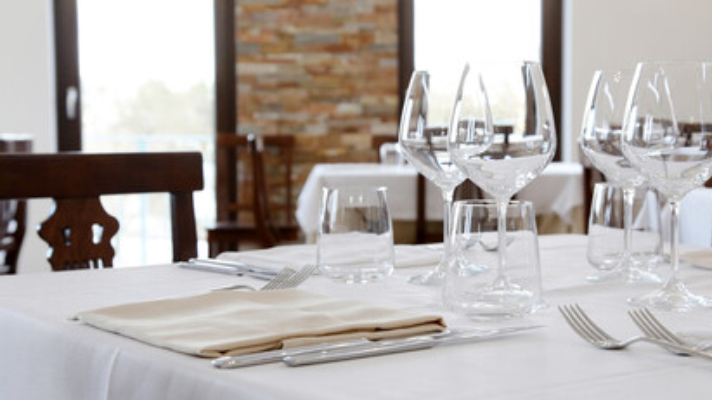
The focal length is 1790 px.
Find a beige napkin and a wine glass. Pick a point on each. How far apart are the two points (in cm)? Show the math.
Beige napkin: pixel (255, 321), depth ≈ 145.0 cm
Wine glass: pixel (676, 149), depth ≈ 159.2 cm
Offset in the image plane ≈ 38.9 cm
Depth offset = 159.2 − 145.0 = 14.2 cm
Total distance = √(offset in the image plane² + depth offset²) = √(38.9² + 14.2²) = 41.4 cm
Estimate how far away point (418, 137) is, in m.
1.769
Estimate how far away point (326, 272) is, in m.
1.796
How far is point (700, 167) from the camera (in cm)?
160.1
